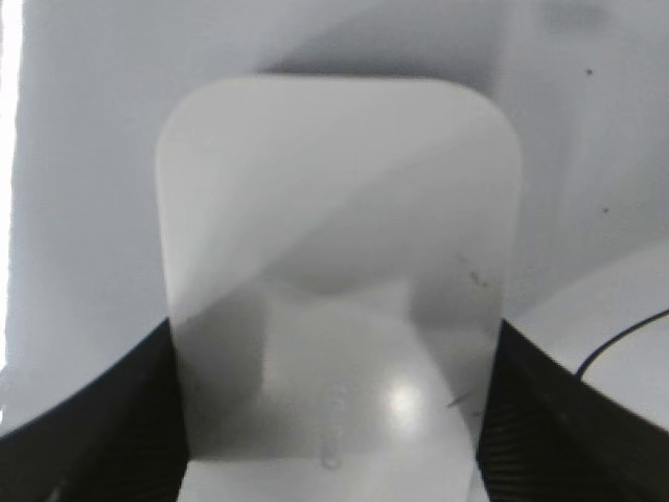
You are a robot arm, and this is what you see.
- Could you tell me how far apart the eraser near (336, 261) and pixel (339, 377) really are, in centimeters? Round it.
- 2 centimetres
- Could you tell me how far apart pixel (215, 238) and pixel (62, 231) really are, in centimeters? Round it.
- 5 centimetres
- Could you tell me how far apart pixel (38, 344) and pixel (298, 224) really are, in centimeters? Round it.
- 9 centimetres
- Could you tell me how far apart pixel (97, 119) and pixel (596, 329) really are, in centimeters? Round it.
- 12 centimetres
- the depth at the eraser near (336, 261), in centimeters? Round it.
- 9 centimetres
